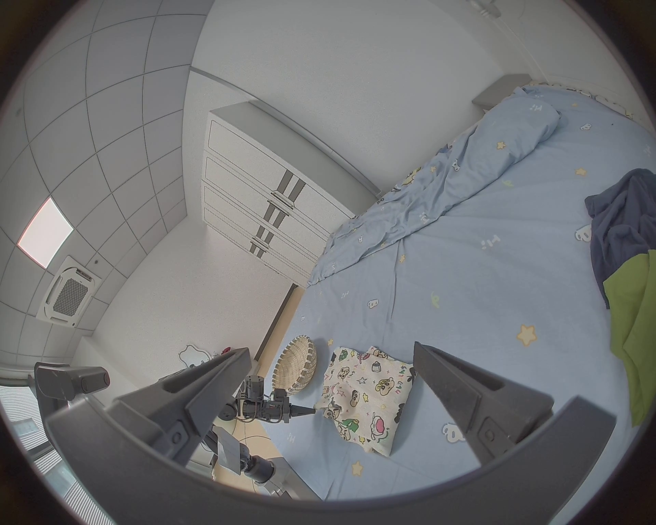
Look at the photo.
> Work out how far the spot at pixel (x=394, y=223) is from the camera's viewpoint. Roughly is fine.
726 mm
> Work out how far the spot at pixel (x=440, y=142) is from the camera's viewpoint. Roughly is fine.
1111 mm
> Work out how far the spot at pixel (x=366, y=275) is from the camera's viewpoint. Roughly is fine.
766 mm
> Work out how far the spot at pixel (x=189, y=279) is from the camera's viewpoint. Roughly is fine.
2955 mm
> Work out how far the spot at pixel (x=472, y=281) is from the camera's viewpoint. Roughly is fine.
334 mm
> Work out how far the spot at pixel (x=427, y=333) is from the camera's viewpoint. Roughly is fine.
363 mm
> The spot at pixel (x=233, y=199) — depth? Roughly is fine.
1686 mm
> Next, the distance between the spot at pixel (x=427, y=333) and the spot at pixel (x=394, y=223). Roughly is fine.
499 mm
